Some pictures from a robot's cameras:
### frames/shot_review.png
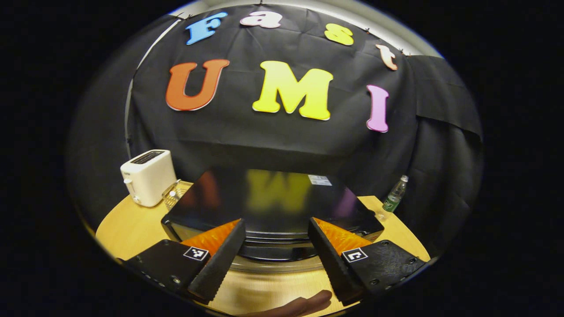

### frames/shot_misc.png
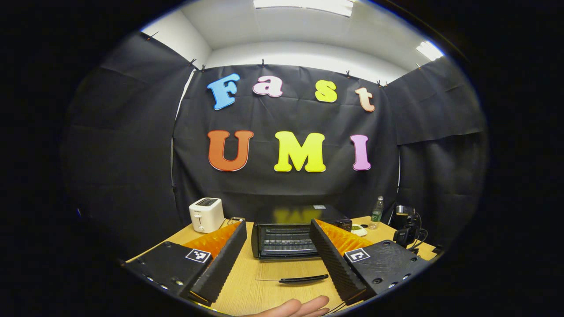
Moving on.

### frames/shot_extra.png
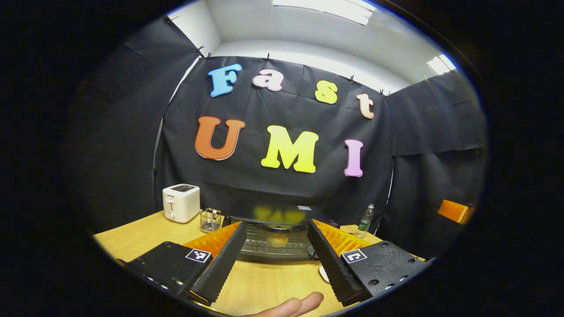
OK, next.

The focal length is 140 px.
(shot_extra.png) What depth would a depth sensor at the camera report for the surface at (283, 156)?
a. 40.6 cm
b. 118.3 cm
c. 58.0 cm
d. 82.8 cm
d
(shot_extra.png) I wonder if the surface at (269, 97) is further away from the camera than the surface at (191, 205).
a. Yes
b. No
a
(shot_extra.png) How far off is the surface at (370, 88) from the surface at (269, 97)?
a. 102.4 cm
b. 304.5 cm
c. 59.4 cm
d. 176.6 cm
a
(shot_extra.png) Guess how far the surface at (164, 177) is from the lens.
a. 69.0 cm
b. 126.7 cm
a
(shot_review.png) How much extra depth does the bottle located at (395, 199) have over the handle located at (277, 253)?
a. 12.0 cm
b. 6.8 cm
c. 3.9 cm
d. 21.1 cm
d
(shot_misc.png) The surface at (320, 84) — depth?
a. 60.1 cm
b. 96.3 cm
b
